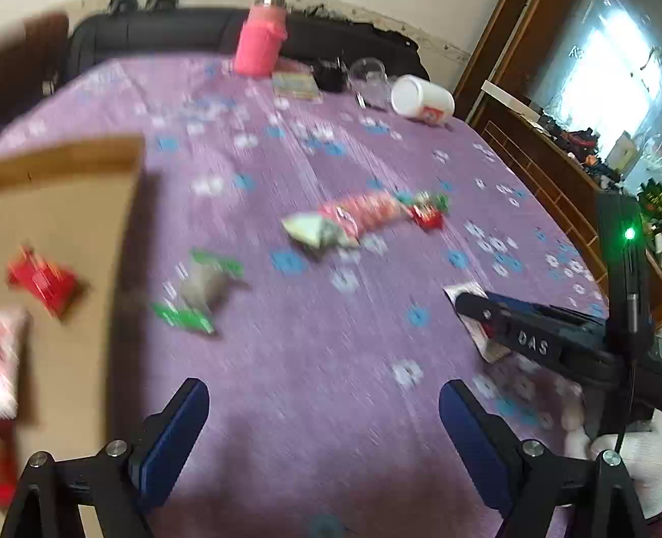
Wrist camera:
What depth does the camera see the surface at x=135, y=330 at, in cm? About 15.0 centimetres from the camera.
What's the depth to the surface at x=464, y=117, in cm? Depth: 151.8 centimetres.
Estimate the distance from the camera to the surface at x=157, y=406. (Unit: cm) It's 12.8 centimetres away.
Let me know whether the surface at x=493, y=353 is farther from the camera than 33 centimetres. (yes/no) No
How far is the surface at x=418, y=278 from me, looking through this camera, in cm? 25.1 centimetres, roughly.
Is the surface at x=156, y=143 at less than 60 centimetres from the camera? (yes/no) Yes
